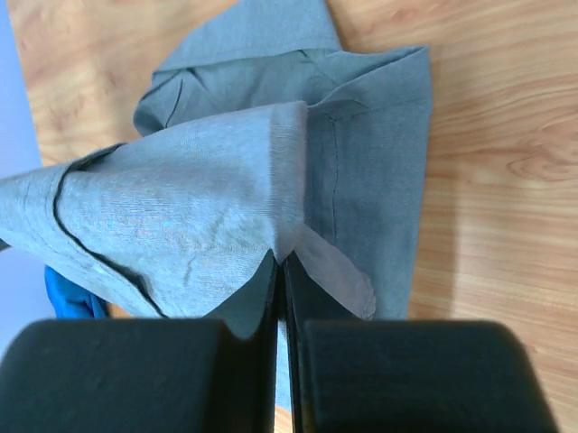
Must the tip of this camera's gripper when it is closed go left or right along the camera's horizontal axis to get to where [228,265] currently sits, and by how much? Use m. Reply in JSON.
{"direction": "left", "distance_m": 0.024}

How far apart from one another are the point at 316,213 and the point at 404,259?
64 millimetres

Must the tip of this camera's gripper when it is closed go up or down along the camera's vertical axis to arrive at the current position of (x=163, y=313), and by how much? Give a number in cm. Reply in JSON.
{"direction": "down", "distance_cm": 3.6}

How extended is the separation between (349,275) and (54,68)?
0.516m

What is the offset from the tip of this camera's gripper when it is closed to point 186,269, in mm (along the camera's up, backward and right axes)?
(-7, -24, -48)

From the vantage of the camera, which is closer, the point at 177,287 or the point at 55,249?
the point at 177,287

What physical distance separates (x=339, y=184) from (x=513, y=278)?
0.362 ft

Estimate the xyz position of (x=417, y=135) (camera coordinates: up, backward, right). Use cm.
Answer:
(4.4, -19.4, 7.4)

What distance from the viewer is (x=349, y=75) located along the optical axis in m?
0.205

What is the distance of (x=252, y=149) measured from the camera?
0.147 m

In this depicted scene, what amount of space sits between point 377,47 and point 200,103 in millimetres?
144

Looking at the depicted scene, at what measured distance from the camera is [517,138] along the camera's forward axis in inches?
6.62

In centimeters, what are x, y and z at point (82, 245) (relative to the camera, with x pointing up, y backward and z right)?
(-1.7, -19.5, -11.4)

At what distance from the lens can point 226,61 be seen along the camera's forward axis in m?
0.257

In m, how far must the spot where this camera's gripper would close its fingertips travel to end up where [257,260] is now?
0.011

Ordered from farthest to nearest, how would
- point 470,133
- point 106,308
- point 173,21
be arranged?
point 106,308, point 173,21, point 470,133

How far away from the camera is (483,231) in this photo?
0.609 ft

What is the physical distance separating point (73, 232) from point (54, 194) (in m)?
0.023

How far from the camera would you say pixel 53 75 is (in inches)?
19.25

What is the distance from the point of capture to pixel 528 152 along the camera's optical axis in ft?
0.545

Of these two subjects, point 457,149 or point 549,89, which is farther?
point 457,149

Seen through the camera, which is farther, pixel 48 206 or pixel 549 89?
pixel 48 206

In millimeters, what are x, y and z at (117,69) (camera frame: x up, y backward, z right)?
(160, -380, -183)

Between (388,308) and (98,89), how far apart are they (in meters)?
0.407

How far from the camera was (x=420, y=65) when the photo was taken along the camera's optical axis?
0.181 m

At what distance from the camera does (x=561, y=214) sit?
0.536 ft

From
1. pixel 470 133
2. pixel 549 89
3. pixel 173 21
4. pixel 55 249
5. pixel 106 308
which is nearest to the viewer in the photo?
pixel 549 89
